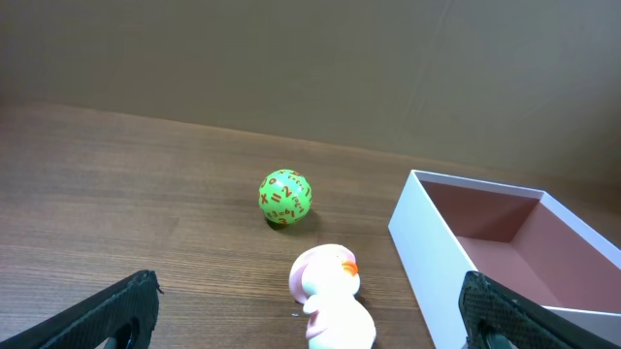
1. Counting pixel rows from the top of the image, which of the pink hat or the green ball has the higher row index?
the pink hat
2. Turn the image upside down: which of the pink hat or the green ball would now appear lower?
the green ball
